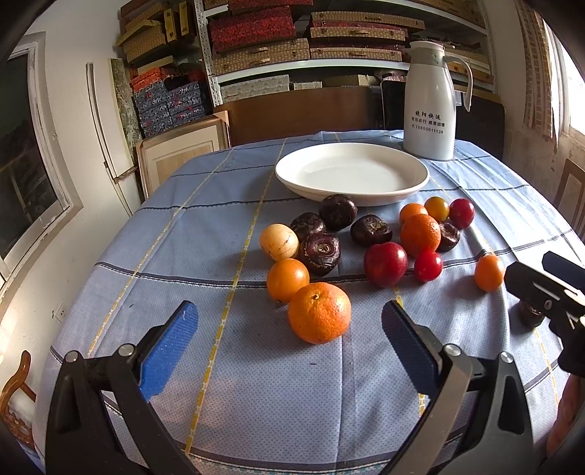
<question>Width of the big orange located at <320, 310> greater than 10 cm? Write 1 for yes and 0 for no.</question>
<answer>0</answer>
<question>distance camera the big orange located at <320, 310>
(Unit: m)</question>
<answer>0.14 m</answer>
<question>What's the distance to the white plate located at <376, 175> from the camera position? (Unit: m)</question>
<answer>0.36 m</answer>
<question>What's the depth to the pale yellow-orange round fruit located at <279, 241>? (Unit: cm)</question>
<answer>22 cm</answer>
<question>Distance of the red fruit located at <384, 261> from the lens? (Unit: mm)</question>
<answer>178 mm</answer>
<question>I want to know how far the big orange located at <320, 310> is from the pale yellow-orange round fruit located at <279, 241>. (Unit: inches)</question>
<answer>4 in</answer>
